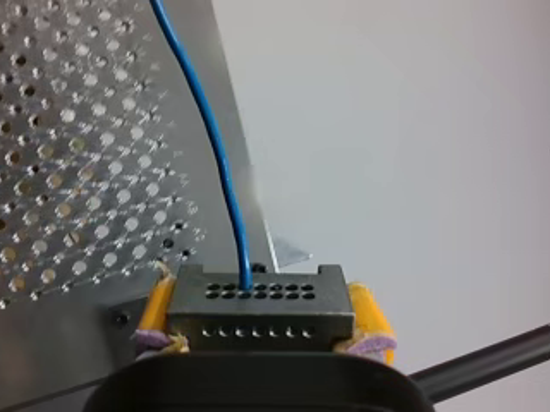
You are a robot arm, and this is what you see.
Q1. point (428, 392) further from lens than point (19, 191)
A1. Yep.

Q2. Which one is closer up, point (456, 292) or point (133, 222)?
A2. Point (133, 222).

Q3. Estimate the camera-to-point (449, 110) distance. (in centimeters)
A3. 43.7 cm.

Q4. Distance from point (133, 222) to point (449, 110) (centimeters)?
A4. 27.1 cm.

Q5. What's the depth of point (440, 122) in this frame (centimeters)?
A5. 43.5 cm.

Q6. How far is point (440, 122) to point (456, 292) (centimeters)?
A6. 14.6 cm.

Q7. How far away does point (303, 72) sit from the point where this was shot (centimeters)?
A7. 39.7 cm.

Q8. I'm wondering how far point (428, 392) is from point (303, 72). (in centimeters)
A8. 28.7 cm.

